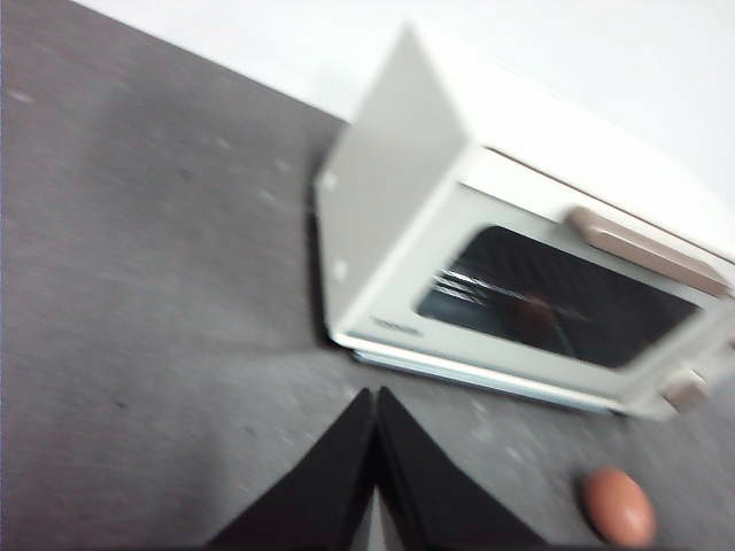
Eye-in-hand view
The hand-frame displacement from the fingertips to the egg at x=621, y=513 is 7.2 inches right, 9.2 inches down and 7.9 inches forward.
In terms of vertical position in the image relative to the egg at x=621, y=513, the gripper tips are further up.
